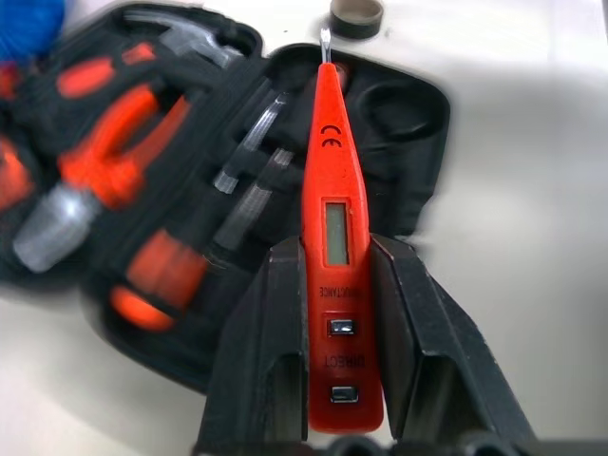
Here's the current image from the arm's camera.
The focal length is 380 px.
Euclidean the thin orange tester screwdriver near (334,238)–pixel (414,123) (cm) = 18.3
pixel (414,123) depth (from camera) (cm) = 24.4
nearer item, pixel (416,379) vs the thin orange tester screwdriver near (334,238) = pixel (416,379)
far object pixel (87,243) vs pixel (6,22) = pixel (6,22)
